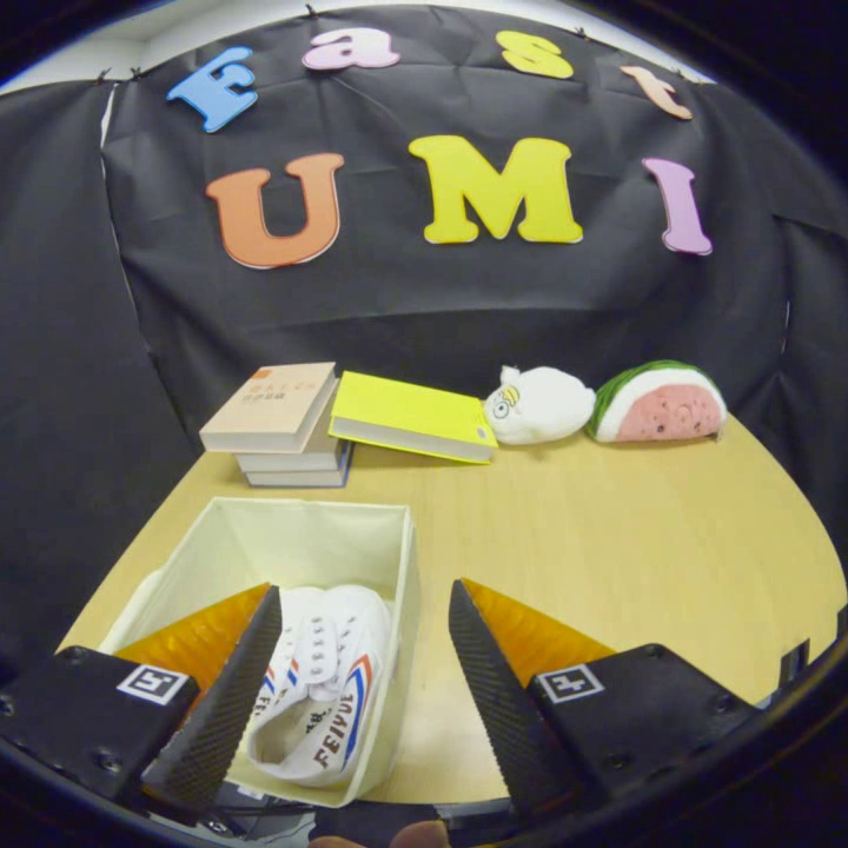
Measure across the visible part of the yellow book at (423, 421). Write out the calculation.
True span ≈ 26.0 cm
Endpoints: (334, 403), (493, 436)
Apparent span = √((493 − 334)² + (436 − 403)²) = 162 px
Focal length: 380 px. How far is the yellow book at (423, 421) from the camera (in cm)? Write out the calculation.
Distance from the camera = focal length × true span / apparent span = 380 × 26.0 / 162 = 61.0 cm
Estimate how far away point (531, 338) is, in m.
0.787
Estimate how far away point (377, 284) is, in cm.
77.1
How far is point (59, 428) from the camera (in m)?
0.652
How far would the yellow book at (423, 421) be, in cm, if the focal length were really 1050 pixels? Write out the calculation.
Distance from the camera = focal length × true span / apparent span = 1050 × 26.0 / 162 = 168.5 cm
